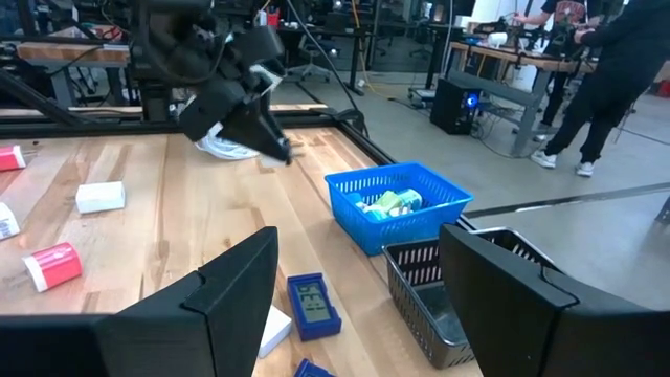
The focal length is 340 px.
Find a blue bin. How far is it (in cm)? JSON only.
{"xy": [373, 231], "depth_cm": 36.5}
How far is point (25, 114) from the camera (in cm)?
64.1
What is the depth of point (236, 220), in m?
0.431
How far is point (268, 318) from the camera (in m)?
0.285
